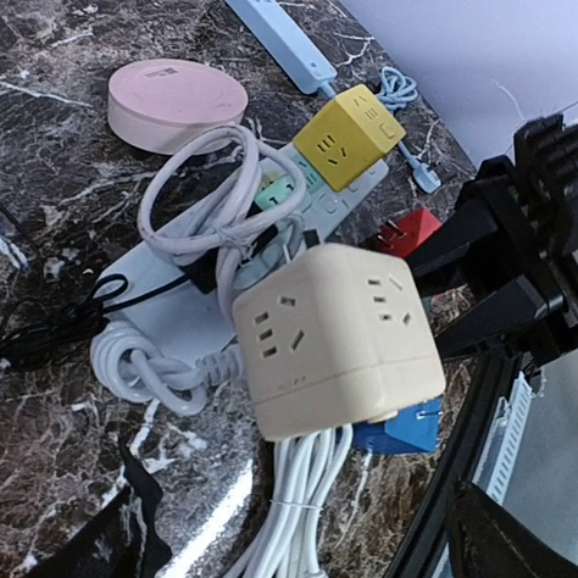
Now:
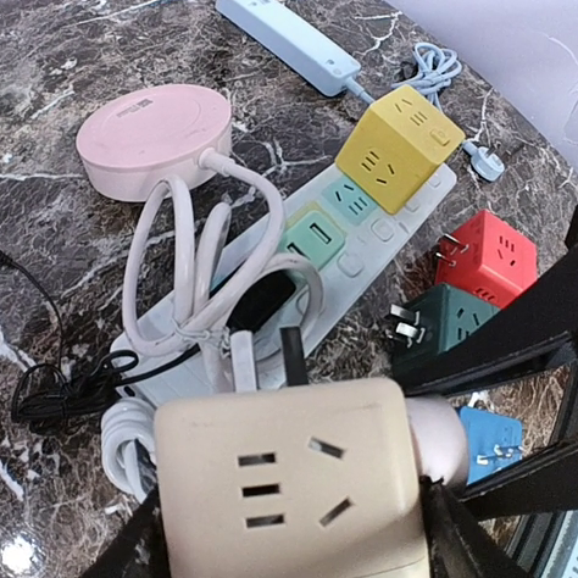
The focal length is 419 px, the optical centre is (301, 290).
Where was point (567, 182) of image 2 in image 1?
hidden
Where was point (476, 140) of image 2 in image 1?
[419, 158]
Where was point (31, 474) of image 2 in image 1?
[3, 363]
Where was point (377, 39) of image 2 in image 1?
[350, 56]
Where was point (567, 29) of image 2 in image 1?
[516, 81]
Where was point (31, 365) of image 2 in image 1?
[21, 258]
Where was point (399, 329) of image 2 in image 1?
hidden
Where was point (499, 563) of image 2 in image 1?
on the gripper
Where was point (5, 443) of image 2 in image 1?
out of view
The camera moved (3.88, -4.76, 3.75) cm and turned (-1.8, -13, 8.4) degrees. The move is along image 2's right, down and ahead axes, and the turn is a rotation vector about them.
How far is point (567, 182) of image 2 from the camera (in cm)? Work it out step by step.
In image 1: hidden, so can't triangulate
Depth by eye: about 49.1 cm
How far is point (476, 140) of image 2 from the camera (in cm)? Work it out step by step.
In image 1: (419, 158)
Lens distortion: too large to triangulate
Depth by eye: about 43.3 cm
